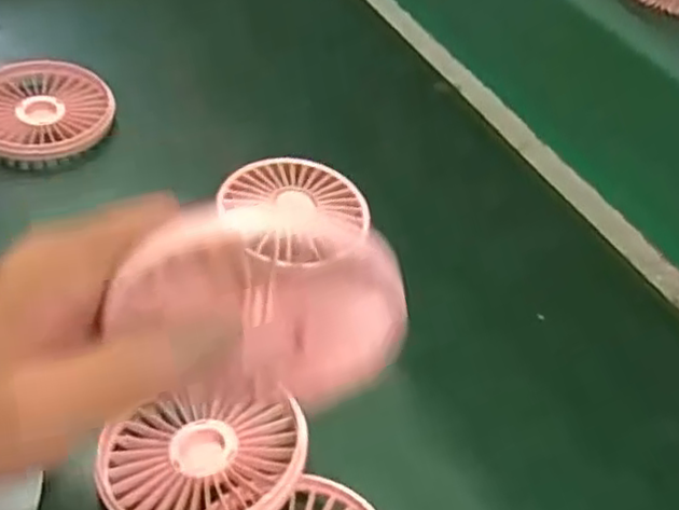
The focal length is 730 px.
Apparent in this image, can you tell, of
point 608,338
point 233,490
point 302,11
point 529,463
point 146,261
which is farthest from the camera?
point 302,11

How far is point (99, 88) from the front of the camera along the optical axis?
0.466 m

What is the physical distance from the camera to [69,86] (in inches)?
18.53

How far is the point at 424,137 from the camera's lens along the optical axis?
49.1 centimetres

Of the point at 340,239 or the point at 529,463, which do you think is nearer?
the point at 340,239

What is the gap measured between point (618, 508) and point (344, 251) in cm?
22.2

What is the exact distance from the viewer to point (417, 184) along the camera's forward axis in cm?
46.1

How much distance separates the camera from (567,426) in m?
0.359

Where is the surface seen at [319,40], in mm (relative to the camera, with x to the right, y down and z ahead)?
(-18, -193, 655)

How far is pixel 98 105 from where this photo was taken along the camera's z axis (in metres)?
0.460

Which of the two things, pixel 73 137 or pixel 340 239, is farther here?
pixel 73 137

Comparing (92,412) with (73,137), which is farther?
(73,137)

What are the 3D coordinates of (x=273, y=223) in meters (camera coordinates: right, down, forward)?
(-0.017, -0.008, 0.190)

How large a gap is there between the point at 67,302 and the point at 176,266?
3.3 cm

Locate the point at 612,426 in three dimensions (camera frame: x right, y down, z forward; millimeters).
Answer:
(133, 83, 363)

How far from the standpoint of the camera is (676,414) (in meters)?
0.376

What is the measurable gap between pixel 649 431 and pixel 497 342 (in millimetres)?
83

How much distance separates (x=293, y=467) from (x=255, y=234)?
0.144 m

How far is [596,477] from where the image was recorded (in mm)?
347

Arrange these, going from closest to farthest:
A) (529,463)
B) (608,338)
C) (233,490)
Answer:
(233,490) → (529,463) → (608,338)

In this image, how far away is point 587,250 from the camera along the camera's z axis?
17.12 inches

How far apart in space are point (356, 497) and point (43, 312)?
6.56 inches

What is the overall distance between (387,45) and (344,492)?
0.391m
